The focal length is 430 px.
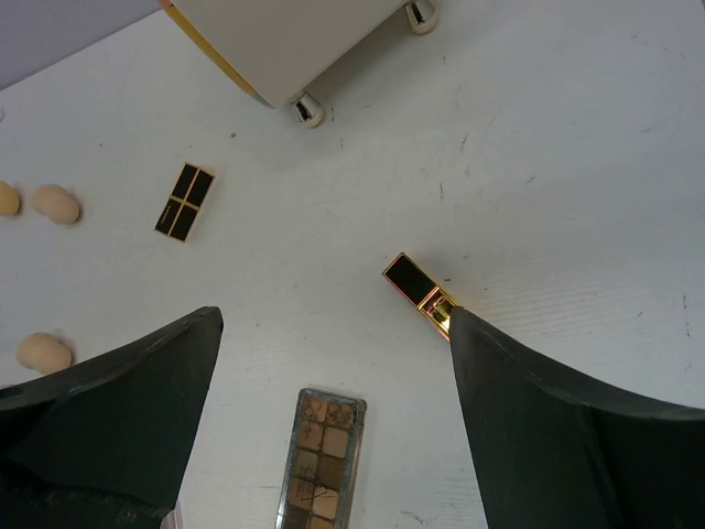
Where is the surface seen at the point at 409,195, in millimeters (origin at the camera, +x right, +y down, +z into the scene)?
(44, -59, 340)

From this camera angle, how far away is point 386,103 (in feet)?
1.210

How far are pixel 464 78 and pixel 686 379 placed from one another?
0.259 metres

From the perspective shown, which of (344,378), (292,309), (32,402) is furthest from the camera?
(292,309)

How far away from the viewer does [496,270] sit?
0.300 m

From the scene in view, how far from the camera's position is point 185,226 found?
42.3 cm

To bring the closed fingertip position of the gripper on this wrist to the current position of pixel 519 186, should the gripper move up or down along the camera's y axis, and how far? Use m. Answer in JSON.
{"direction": "up", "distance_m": 0.077}

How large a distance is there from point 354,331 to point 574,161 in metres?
0.198

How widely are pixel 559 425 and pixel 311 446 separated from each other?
276 mm

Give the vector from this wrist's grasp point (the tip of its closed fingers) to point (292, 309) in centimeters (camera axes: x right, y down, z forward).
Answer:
(-4.4, 1.5, 21.1)

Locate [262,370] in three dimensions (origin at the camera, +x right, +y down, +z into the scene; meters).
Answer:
(-0.075, 0.083, 0.358)

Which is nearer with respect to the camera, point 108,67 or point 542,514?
point 542,514

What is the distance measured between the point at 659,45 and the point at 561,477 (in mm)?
335

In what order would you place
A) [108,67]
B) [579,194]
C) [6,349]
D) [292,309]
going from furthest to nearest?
[108,67] → [6,349] → [292,309] → [579,194]

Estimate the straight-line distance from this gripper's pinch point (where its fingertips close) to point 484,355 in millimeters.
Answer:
55

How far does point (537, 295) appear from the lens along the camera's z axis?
11.26 inches

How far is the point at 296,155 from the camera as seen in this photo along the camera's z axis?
39.6 cm

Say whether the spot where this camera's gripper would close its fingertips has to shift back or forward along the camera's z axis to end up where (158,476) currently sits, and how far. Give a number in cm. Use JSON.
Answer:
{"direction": "back", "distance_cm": 4.6}

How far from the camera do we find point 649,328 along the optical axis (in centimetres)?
25.6

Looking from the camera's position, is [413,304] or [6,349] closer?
[413,304]

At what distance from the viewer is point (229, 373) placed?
0.372 meters

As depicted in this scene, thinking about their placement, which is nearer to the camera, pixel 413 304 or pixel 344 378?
pixel 413 304

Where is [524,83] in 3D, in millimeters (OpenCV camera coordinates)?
(129, -141, 322)

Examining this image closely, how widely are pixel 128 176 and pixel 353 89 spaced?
0.281m

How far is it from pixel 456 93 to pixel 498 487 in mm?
314

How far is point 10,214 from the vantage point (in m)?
0.554

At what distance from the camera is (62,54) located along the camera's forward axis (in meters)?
0.604
